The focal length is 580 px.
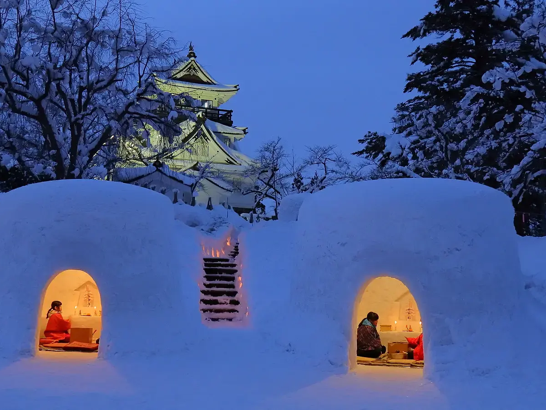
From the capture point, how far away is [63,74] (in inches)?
527

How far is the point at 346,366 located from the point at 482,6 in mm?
14098

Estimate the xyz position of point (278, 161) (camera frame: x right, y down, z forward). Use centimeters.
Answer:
(23, -199, 2632)

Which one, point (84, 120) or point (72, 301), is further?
point (84, 120)

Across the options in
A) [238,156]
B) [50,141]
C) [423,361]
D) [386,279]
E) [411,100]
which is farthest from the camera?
[238,156]

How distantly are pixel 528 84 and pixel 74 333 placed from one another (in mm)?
13361

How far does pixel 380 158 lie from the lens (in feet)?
65.8

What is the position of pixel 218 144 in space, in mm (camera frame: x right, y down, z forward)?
(-2686, -2948, 28215)

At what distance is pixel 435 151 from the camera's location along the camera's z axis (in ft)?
61.1

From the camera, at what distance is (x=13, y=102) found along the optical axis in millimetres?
13218

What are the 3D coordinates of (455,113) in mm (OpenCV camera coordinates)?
(5543, -2792, 17848)

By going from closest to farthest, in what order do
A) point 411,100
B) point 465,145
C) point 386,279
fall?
point 386,279 → point 465,145 → point 411,100

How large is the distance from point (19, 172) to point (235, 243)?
5.45 m

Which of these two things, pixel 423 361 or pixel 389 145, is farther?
pixel 389 145

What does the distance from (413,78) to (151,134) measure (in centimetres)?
1296

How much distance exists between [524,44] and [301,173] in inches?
534

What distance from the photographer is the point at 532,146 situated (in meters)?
12.4

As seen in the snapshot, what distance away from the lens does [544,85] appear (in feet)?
52.1

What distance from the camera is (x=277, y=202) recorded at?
2371 cm

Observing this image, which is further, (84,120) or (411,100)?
(411,100)

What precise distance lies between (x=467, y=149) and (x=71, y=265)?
12.5m

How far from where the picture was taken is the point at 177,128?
14.9m

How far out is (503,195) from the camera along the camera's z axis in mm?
8206
